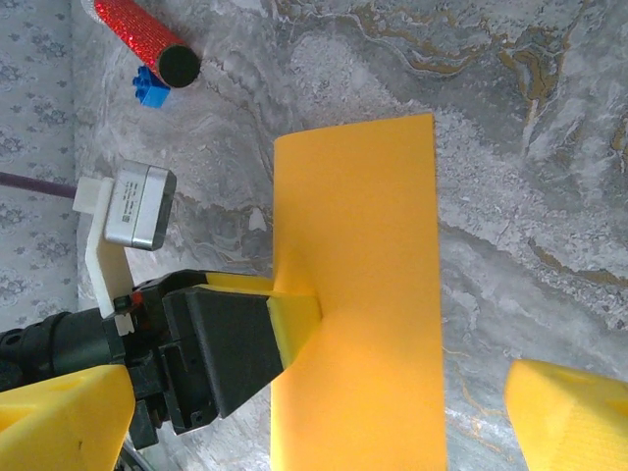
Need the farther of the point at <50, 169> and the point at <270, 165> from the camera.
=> The point at <50, 169>
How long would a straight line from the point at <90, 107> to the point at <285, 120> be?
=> 47.3 cm
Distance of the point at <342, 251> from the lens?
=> 22.5 cm
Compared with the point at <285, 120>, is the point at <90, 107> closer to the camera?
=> No
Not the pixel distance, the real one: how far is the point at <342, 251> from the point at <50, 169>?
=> 64.1 cm
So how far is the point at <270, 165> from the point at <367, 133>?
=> 8.8 cm
